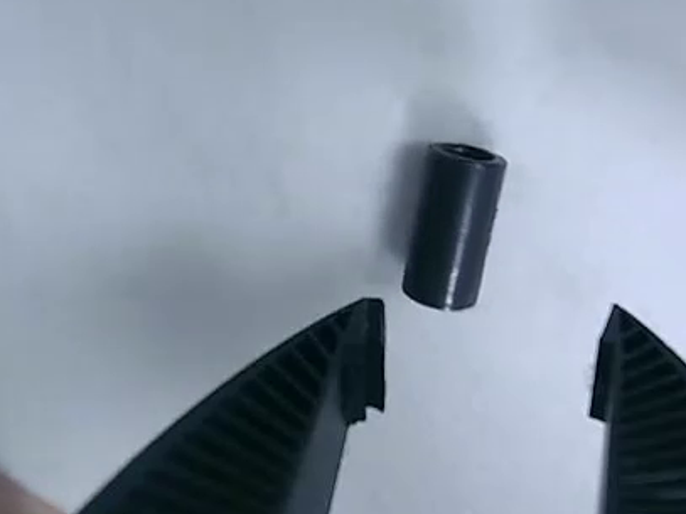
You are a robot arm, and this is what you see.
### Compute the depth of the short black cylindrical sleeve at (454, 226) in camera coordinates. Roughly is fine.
about 156 millimeters

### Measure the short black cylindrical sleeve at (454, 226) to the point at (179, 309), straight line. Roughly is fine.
about 75 millimeters

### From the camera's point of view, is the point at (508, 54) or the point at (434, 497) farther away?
the point at (434, 497)

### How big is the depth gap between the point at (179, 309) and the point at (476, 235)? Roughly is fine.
about 35 millimeters

